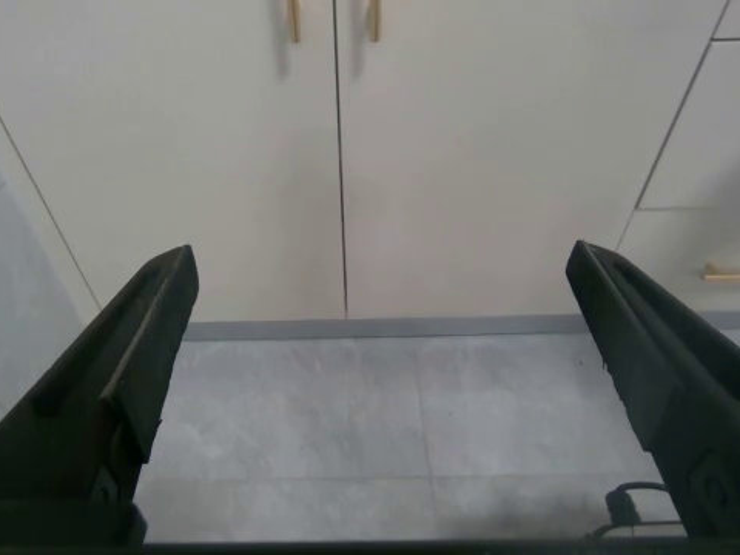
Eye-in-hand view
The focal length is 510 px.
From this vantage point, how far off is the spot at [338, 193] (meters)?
0.708 m

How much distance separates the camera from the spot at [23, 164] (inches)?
25.5 in

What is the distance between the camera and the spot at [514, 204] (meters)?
0.732 m

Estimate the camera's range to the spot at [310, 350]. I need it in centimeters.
99.7 cm

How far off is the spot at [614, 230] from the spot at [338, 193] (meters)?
0.424 m

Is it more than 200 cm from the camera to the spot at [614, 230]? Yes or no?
no

